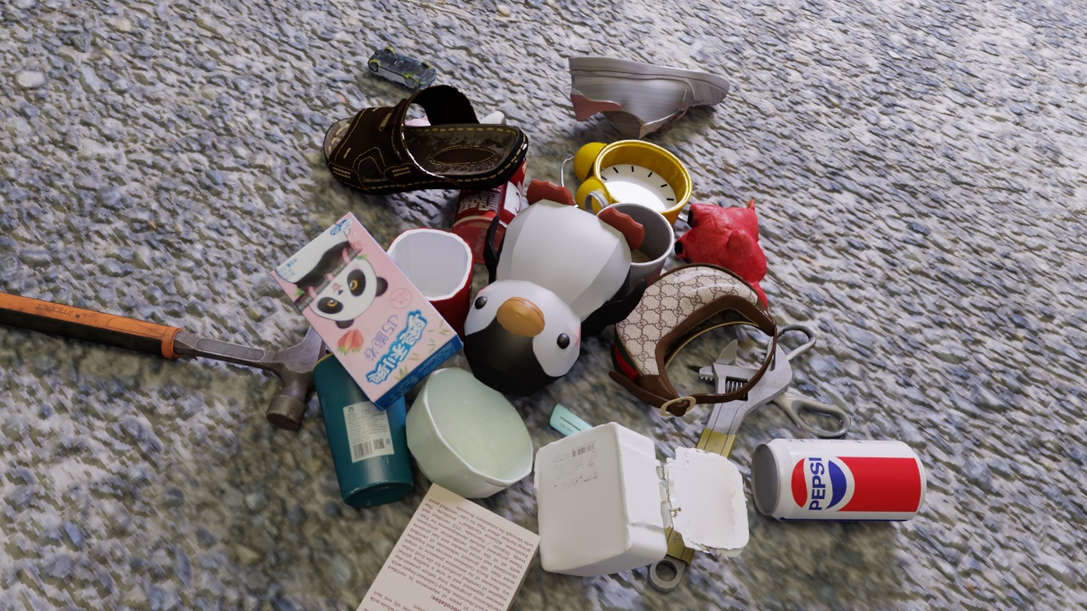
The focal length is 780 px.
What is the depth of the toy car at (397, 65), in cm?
96.7
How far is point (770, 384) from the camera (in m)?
0.766
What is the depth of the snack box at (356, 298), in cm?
65.1
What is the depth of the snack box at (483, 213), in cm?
83.0
